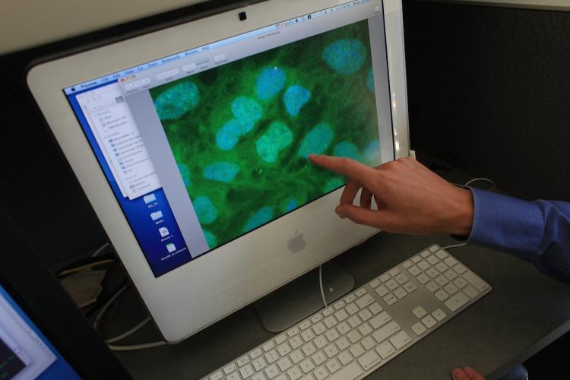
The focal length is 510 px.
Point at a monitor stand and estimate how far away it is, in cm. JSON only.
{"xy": [302, 297], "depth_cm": 64.6}
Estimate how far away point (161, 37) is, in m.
0.467
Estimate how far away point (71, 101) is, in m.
0.449
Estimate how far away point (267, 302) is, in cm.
65.0
